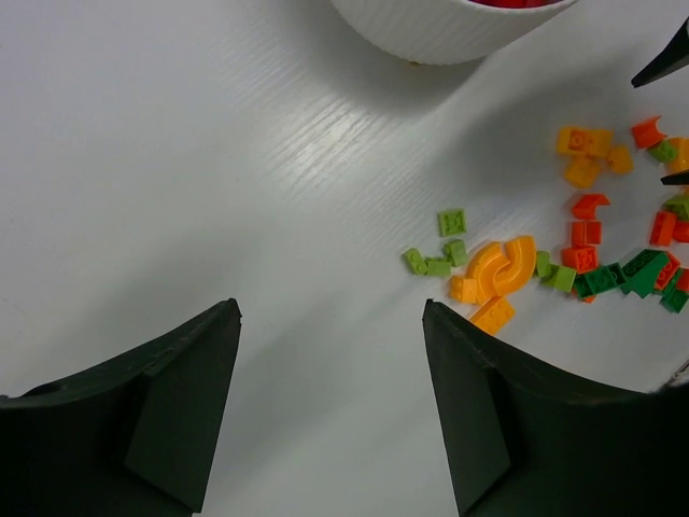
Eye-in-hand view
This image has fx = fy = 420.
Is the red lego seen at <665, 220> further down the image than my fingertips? no
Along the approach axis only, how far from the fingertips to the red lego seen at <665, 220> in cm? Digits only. 12.8
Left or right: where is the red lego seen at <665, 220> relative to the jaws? right
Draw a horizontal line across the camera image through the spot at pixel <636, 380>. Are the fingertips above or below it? above
